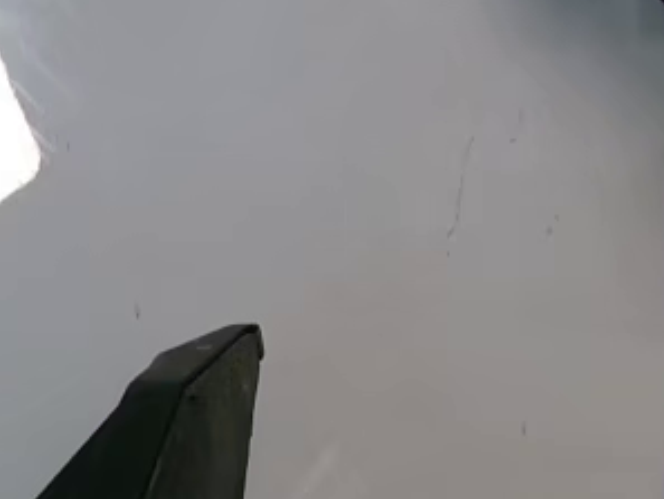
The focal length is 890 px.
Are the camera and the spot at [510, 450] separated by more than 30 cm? no
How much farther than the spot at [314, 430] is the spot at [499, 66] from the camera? 8.9 cm
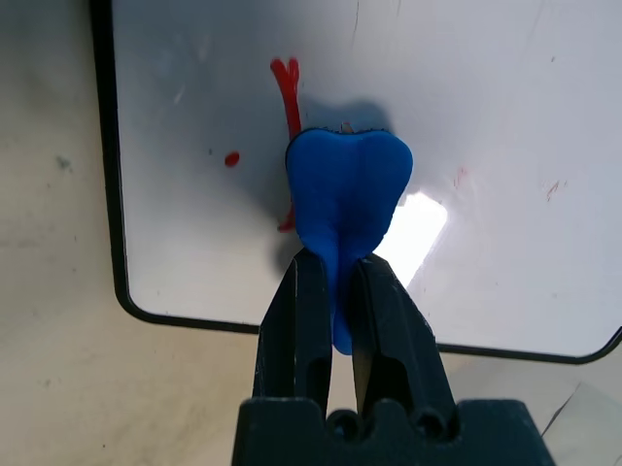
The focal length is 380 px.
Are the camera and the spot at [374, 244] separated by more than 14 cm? no
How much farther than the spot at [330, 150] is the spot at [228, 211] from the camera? 2.4 cm
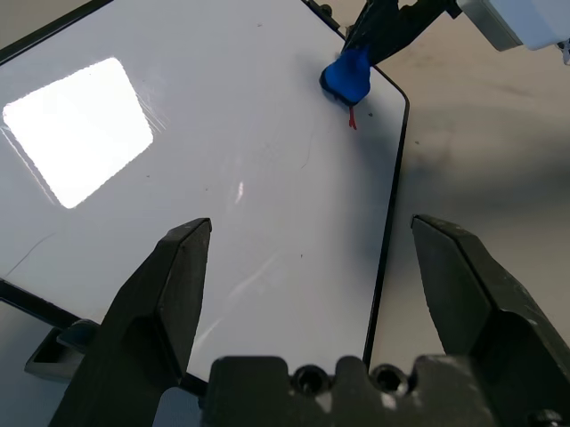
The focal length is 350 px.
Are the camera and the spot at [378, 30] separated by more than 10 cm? yes
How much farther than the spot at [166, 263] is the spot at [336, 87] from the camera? 16.3 cm
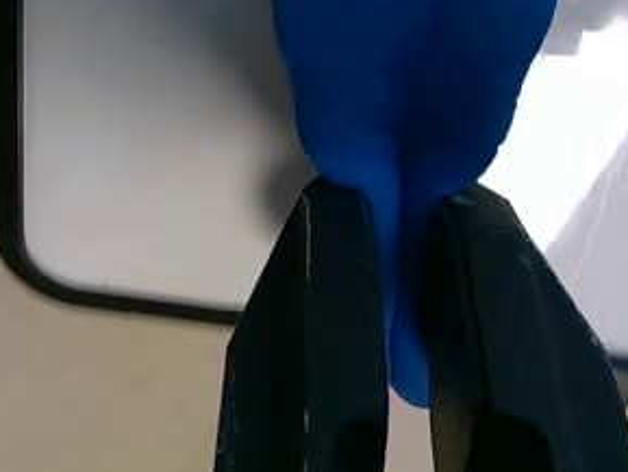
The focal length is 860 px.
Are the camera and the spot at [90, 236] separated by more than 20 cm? no
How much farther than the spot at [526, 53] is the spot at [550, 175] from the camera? 3.4 cm
